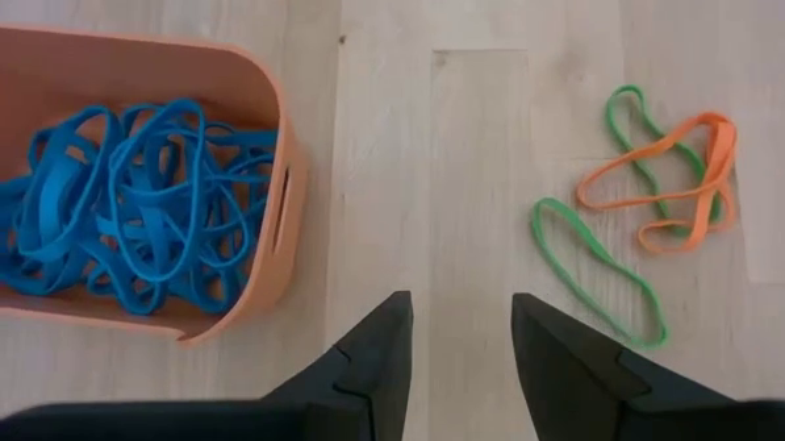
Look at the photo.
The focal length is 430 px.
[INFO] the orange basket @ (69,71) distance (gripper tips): 0.186m
